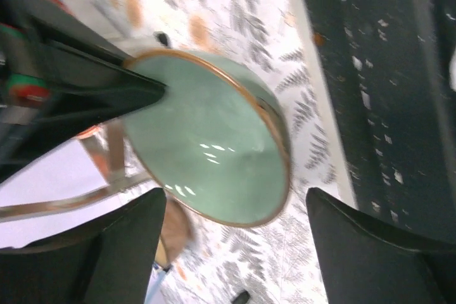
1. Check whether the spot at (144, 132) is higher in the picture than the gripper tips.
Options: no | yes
yes
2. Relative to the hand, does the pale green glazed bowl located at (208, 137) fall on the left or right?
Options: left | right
left
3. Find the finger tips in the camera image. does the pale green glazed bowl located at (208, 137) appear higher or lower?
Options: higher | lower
higher
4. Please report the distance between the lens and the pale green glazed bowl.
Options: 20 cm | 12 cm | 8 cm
20 cm
